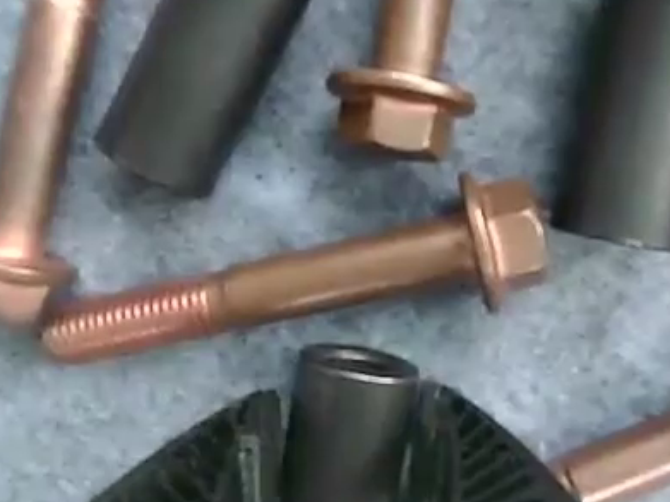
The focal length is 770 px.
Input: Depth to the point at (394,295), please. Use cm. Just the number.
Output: 10.6
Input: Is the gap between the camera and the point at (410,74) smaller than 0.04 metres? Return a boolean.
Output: false
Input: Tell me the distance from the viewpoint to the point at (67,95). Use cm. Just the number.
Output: 10.9
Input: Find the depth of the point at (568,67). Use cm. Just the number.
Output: 10.7
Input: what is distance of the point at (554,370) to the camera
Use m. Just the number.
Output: 0.115
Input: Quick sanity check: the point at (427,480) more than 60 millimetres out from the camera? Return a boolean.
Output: true
